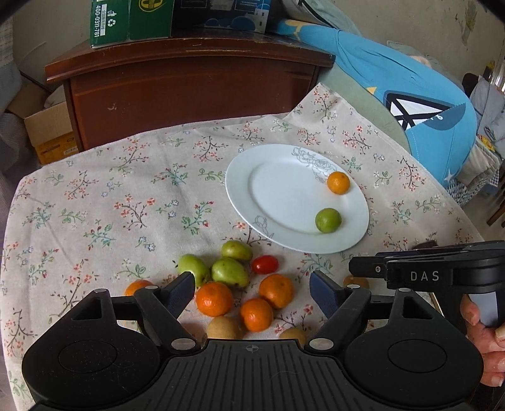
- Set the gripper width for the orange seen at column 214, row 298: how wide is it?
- It measures about 3.2 cm.
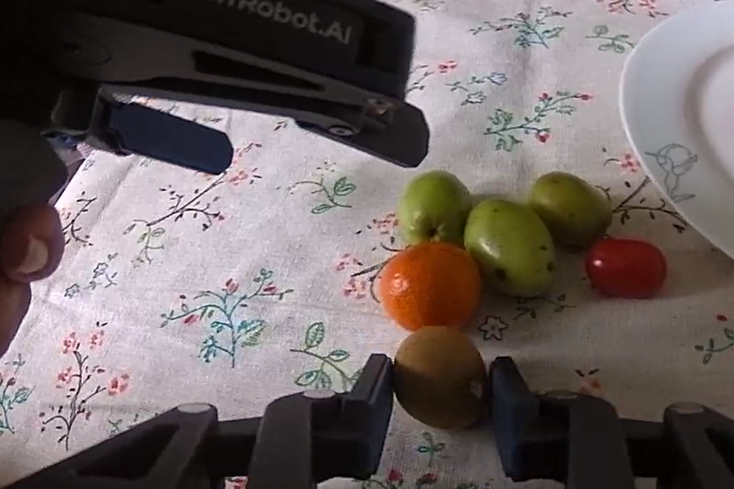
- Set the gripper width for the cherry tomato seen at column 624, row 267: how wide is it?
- It measures about 1.9 cm.
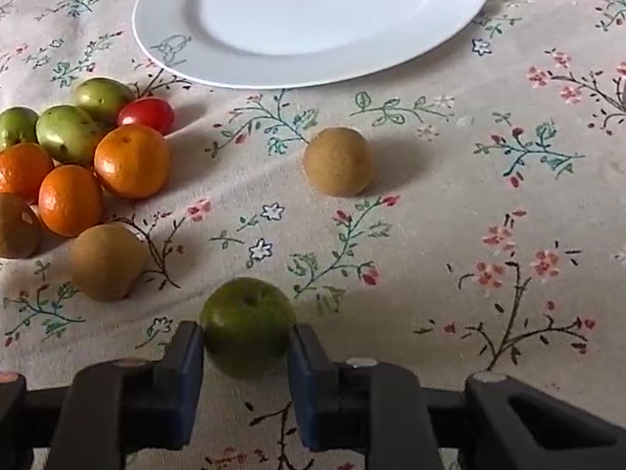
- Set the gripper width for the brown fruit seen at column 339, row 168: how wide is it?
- It measures about 2.6 cm.
